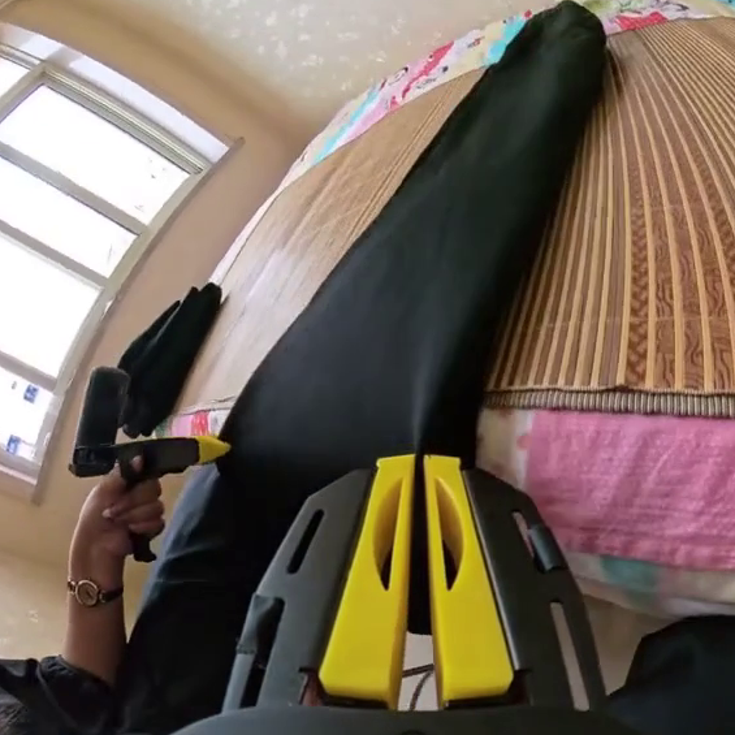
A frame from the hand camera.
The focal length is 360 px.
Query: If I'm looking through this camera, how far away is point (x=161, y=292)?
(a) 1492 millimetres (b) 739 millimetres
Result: (a)
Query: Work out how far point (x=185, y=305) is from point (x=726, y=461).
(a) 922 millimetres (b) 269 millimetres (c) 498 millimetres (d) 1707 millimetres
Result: (a)
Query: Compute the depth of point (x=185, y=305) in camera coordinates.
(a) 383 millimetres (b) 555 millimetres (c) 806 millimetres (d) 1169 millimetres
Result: (c)
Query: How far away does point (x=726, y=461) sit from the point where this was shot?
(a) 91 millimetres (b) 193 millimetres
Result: (a)
